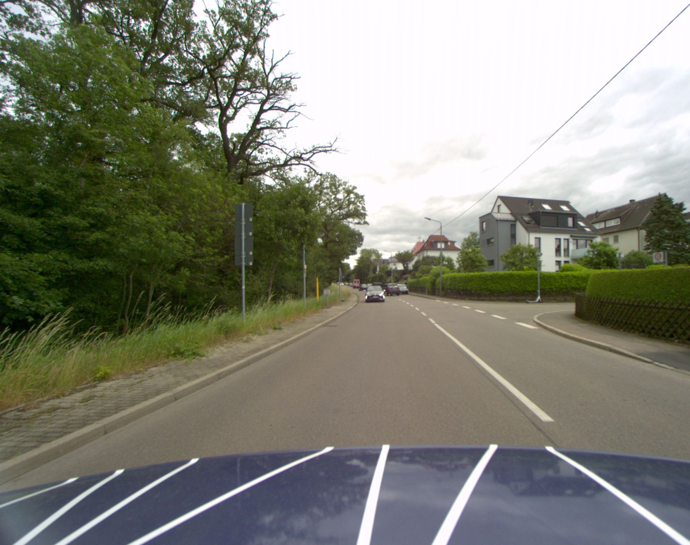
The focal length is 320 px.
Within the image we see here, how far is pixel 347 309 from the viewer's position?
1988cm

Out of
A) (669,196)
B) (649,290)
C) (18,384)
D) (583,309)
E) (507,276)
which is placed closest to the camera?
(18,384)

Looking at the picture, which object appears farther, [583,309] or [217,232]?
[217,232]

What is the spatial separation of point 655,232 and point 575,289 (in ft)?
77.0

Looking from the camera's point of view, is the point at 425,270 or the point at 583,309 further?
the point at 425,270

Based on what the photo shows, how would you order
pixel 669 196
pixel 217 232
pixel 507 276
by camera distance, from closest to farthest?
pixel 217 232 → pixel 507 276 → pixel 669 196

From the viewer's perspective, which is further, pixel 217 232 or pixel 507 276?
pixel 507 276

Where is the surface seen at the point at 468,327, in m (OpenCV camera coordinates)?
(4.52, 1.99, 10.93)

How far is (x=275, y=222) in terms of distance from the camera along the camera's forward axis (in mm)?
23137

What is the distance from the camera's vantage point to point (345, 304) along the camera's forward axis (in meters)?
24.6

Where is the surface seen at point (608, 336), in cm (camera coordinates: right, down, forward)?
(719, 173, 769)

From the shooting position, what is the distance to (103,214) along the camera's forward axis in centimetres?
1184

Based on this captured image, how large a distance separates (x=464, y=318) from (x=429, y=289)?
80.6 feet

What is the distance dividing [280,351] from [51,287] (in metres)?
8.88

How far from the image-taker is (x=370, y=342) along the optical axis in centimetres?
908

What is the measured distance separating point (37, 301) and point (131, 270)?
3064 millimetres

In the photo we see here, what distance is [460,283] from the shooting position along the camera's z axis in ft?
91.9

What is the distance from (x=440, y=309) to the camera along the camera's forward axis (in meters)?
18.1

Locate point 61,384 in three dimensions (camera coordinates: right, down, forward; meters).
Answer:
(-4.01, 1.63, 5.13)

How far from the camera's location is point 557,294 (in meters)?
23.6

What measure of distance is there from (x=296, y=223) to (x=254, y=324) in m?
11.2

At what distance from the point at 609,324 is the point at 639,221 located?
44365 mm

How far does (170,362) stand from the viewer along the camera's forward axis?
7.04m
